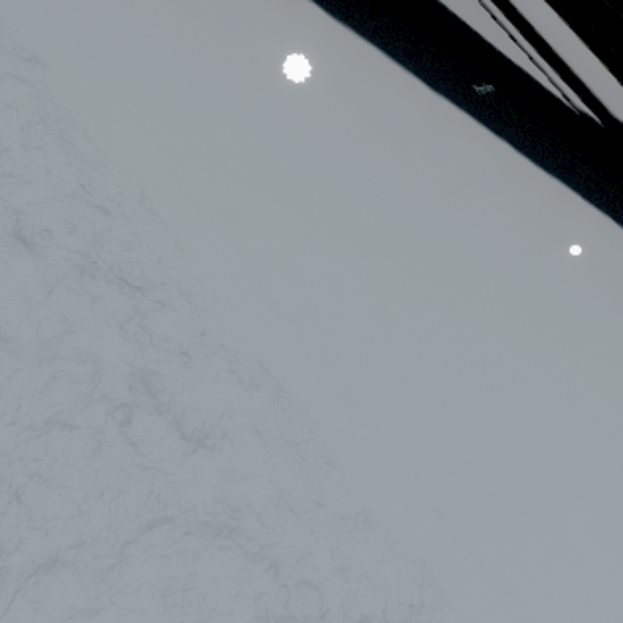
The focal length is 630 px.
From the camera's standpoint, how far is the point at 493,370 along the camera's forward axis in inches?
147

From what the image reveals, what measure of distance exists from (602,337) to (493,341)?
1.60m

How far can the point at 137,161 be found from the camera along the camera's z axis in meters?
2.82

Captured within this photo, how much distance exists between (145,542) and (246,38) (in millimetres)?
3345

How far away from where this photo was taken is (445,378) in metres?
3.38

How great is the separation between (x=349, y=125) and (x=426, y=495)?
259 centimetres

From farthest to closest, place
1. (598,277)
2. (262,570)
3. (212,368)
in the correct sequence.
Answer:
(598,277)
(212,368)
(262,570)

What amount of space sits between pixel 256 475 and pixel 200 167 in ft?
5.22

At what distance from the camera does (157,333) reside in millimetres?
2232

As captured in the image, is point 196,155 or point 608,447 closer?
point 196,155

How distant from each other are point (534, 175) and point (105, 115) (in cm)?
473

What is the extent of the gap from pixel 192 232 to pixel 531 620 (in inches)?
87.2

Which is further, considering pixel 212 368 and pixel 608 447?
pixel 608 447

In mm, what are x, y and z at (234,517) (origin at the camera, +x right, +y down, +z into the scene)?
(-247, 645, 2047)

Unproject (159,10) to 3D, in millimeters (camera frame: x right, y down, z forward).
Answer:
(-902, -1784, 3618)

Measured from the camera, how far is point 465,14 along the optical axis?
27.5ft

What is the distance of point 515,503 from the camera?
10.5 feet

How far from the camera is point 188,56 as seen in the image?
11.6ft

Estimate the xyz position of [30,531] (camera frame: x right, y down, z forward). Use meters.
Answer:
(-0.72, 0.56, 1.64)

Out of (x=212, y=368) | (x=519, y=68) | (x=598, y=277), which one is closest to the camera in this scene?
(x=212, y=368)

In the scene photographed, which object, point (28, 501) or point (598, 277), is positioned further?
point (598, 277)

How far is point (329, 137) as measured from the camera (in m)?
4.06

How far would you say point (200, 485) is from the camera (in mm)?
2027
